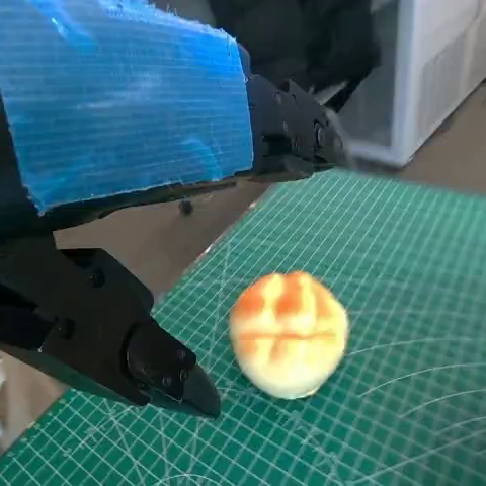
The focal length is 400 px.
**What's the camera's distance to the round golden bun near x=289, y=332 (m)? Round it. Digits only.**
0.23

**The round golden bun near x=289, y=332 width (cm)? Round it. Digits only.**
8

